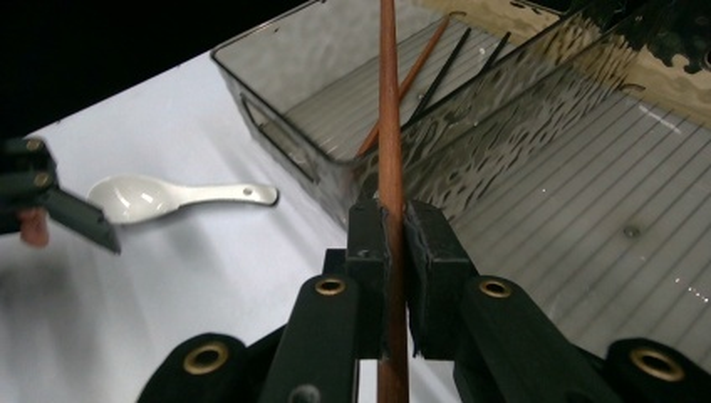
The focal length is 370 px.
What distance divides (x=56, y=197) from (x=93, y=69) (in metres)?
0.306

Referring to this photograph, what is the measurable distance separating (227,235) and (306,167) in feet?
0.257

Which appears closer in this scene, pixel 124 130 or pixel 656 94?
pixel 656 94

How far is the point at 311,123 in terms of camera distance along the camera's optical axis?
1.006ft

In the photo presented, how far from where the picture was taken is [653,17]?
0.770 feet

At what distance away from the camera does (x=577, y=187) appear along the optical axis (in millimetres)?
235

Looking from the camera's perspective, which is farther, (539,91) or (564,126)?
(564,126)

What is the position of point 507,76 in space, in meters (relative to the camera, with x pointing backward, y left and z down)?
(-0.216, -0.091, -0.075)

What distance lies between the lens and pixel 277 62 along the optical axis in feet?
0.947

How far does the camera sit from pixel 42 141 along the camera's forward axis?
0.192 metres

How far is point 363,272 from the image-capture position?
7.1 cm

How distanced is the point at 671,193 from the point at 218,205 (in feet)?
0.981

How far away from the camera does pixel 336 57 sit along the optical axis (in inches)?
12.64

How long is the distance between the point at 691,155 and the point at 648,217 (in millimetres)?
65

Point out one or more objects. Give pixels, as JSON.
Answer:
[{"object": "chopstick", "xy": [389, 151]}]

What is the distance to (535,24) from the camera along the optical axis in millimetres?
322

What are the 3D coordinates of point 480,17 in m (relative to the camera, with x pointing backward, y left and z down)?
(-0.356, -0.123, -0.180)

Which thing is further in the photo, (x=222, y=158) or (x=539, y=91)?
(x=222, y=158)
